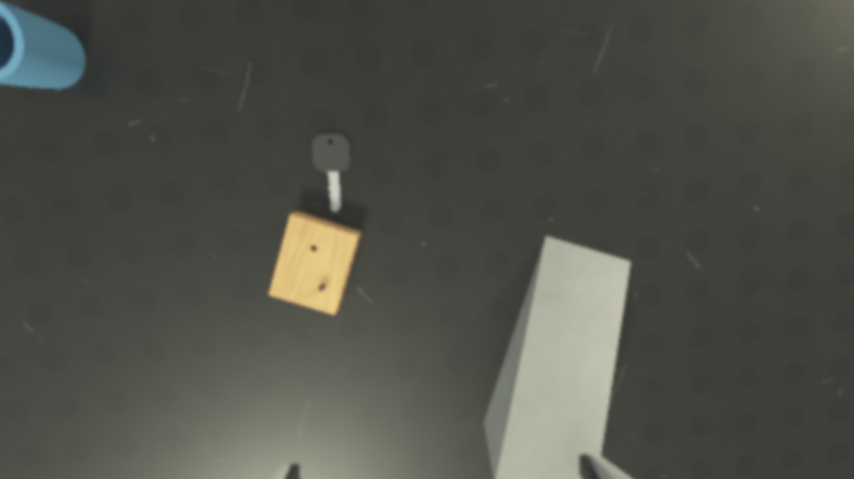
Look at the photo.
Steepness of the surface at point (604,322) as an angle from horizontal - 32°
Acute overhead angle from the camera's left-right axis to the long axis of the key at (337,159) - 89°
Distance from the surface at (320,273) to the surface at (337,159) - 8 cm
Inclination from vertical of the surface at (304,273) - 90°
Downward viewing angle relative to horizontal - 82°
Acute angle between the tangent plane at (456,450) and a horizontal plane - 0°
